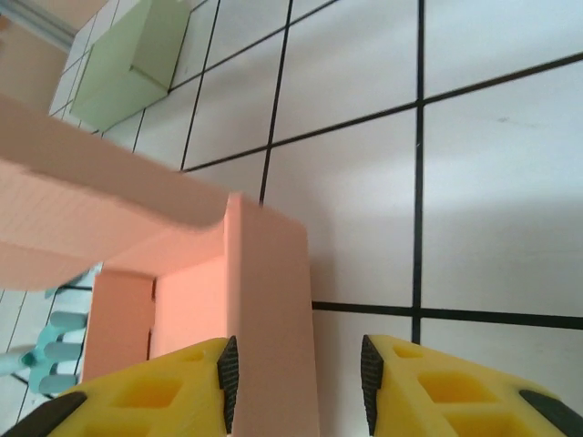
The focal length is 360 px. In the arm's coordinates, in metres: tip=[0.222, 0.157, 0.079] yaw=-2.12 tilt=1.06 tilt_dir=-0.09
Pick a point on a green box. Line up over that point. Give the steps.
Green box: pixel (132, 59)
Spot straight below the gripper: (408, 364)
Error right in the picture ≈ -0.200 m
Error up in the picture ≈ 0.271 m
Picture right, in the arm's axes = (cos(yaw), sin(yaw)) = (cos(-2.12), sin(-2.12)) = (-0.522, -0.853)
Picture up, in the arm's axes = (-sin(yaw), cos(yaw)) = (0.853, -0.522)
Move = error right * picture right + error up * picture up = -0.200 * (-0.522, -0.853) + 0.271 * (0.853, -0.522) = (0.336, 0.029) m
New position = tip + move = (0.222, 0.157) + (0.336, 0.029) = (0.558, 0.186) m
Length of the move = sqrt(0.336^2 + 0.029^2) = 0.337 m
Lined up before the move (within 0.02 m)? 0.337 >= 0.02, so no
